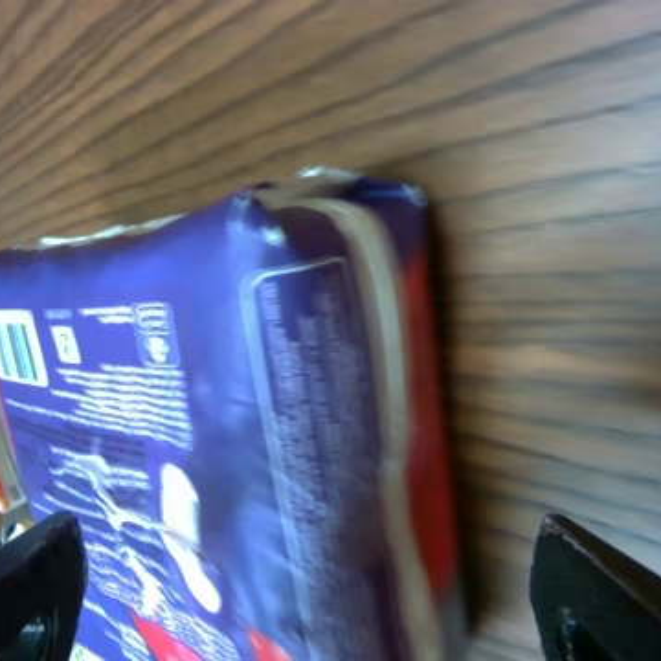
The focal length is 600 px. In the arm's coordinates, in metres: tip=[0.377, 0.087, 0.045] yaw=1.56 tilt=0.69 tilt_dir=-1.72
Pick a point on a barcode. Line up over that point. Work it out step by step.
Barcode: pixel (10, 329)
Where the gripper would land: (331, 523)
Gap right in the picture: about -0.093 m
Gap up in the picture: about 0.015 m
Picture right, in the arm's axes = (cos(yaw), sin(yaw)) = (cos(1.56), sin(1.56)) = (0.011, 1.000)
Picture up, in the arm's axes = (-sin(yaw), cos(yaw)) = (-1.000, 0.011)
Move = gap right * picture right + gap up * picture up = -0.093 * (0.011, 1.000) + 0.015 * (-1.000, 0.011) = (-0.016, -0.093) m
New position = tip + move = (0.377, 0.087) + (-0.016, -0.093) = (0.361, -0.006) m
Distance to move = sqrt((-0.016)^2 + (-0.093)^2) = 0.094 m
Lined up to begin with (within 0.02 m)? 0.094 >= 0.02, so no
